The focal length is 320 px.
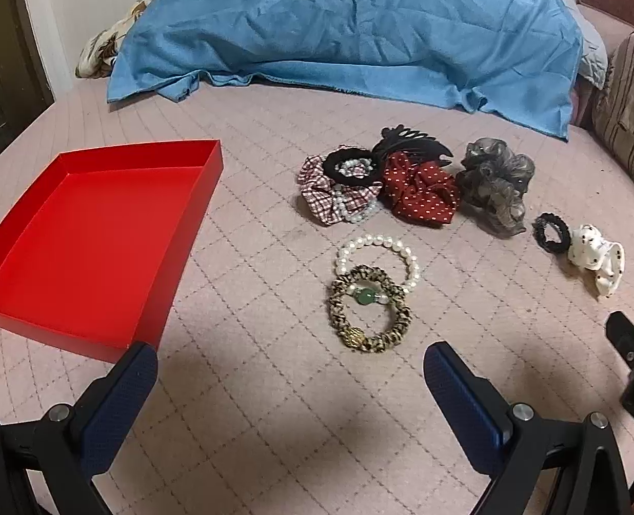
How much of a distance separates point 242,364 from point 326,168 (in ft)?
0.585

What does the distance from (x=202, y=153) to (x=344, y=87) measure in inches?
12.00

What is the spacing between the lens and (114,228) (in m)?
0.256

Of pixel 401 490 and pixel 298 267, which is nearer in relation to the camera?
pixel 401 490

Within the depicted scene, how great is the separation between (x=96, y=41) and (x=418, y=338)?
99.2 cm

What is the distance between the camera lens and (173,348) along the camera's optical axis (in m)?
0.191

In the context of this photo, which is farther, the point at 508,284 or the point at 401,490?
the point at 508,284

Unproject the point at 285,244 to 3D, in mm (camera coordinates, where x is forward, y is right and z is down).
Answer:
(260, -26, -10)

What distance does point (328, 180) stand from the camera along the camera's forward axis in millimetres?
267

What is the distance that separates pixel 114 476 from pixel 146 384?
118 mm

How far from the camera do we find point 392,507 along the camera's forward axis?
133 mm

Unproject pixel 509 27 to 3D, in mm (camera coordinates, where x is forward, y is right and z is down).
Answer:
(396, 381, -430)

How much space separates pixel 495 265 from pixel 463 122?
0.298 m

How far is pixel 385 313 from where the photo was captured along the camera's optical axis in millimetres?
219

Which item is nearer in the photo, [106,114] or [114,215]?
[114,215]

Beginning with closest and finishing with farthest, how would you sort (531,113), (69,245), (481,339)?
1. (481,339)
2. (69,245)
3. (531,113)

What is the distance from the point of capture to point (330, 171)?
0.269 metres

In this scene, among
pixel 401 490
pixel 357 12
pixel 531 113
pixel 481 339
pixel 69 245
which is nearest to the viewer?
pixel 401 490

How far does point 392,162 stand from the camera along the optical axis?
0.999 ft

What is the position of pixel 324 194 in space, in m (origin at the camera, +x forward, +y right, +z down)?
(0.273, 0.007, -0.055)

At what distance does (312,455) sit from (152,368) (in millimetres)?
108

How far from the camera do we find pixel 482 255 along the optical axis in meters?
0.262

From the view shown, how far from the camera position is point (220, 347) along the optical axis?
7.66 inches
